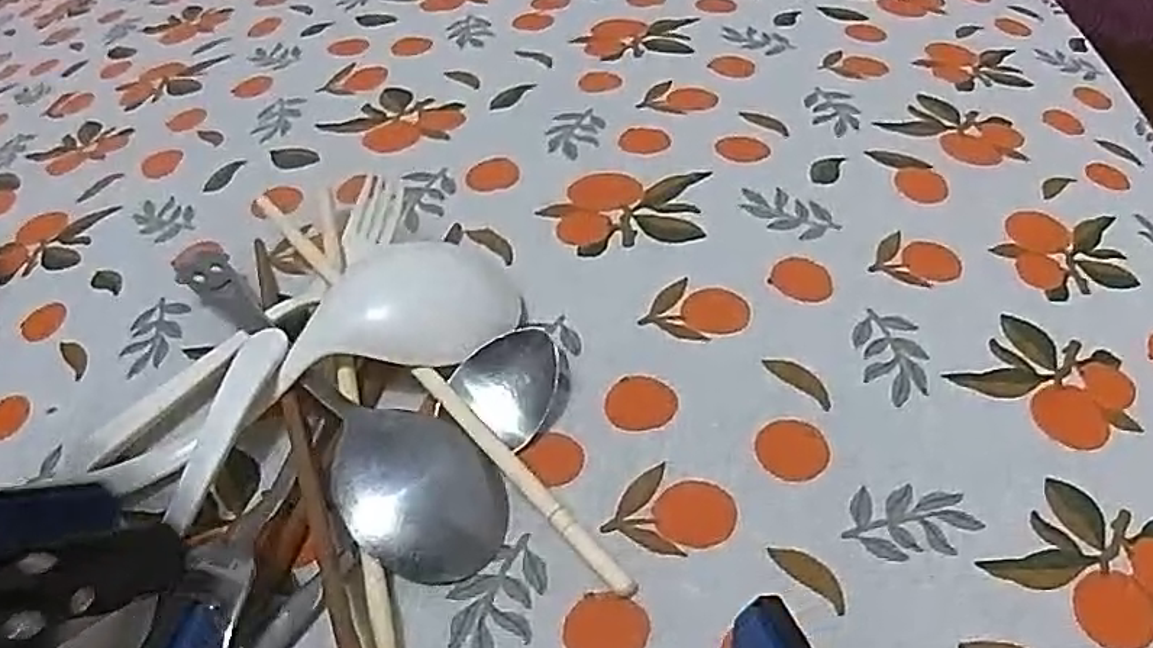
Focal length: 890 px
A gripper closing on the metal spoon located at (x=420, y=499) needs an opening of about 4.9 centimetres.
The distance between the lens and the metal spoon located at (x=420, y=499) is 23.1 centimetres.
